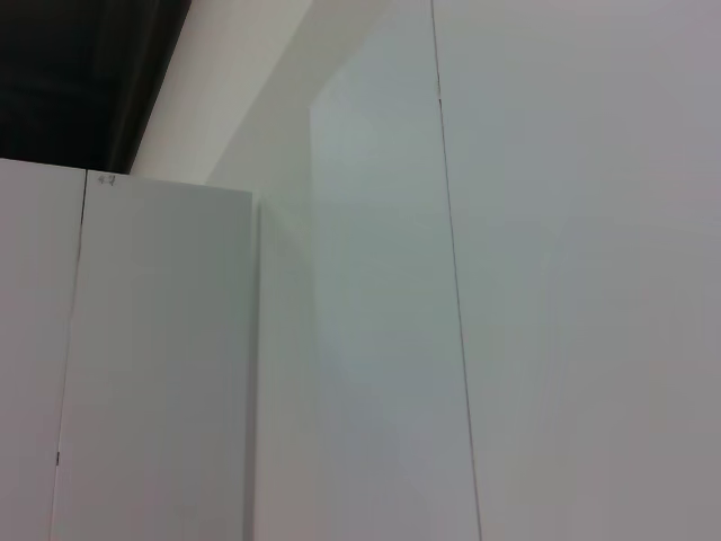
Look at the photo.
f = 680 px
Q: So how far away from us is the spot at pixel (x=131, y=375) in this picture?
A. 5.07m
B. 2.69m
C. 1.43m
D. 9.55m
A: C.
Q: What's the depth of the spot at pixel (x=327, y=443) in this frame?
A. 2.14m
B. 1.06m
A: B.
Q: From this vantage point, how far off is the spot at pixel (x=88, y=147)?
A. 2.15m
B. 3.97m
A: B.
